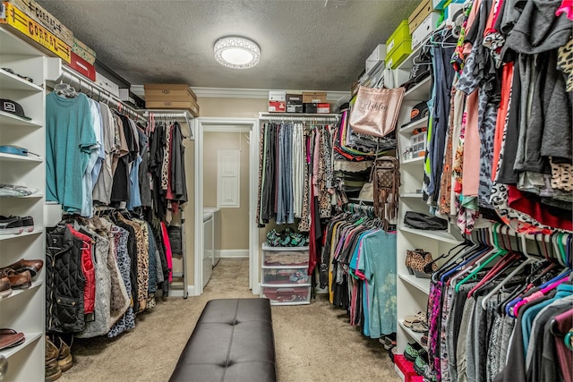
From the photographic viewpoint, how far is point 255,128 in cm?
314

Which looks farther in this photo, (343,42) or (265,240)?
(265,240)

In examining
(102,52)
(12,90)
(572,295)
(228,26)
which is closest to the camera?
(572,295)

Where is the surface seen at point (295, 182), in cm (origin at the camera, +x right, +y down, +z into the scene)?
(9, -9, 274)

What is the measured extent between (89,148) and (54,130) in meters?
0.25

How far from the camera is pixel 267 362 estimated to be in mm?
1241

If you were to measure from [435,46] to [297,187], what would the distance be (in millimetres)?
1670

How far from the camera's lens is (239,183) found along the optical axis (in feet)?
16.6

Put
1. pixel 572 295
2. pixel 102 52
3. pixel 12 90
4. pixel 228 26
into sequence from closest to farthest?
pixel 572 295 → pixel 12 90 → pixel 228 26 → pixel 102 52

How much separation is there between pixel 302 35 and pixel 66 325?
256cm

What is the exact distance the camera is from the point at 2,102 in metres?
1.48

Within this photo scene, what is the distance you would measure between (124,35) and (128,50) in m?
0.25

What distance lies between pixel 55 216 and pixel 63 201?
103 millimetres

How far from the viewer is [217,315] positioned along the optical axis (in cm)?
169

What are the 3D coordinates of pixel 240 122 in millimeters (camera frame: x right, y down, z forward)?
(-518, -775, 3133)

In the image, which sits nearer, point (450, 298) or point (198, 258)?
point (450, 298)

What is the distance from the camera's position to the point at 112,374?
70.0 inches

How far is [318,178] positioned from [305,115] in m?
0.75

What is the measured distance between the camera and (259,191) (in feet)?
9.45

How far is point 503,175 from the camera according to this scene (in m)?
0.76

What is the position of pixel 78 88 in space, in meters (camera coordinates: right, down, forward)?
(-1.49, -0.74, 1.99)

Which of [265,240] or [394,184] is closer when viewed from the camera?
[394,184]

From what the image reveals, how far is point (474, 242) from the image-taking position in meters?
1.35
